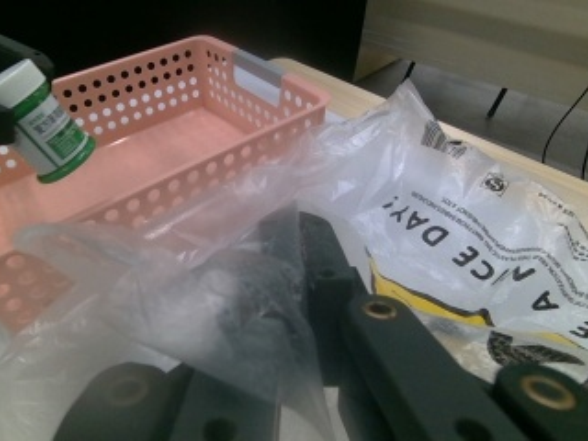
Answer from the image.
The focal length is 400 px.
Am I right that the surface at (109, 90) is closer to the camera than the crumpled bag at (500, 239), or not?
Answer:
No
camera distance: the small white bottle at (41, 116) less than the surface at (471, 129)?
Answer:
Yes
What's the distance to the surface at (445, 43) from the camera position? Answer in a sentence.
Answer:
Its depth is about 144.4 centimetres.
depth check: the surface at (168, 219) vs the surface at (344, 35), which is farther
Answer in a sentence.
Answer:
The surface at (344, 35) sits farther back.
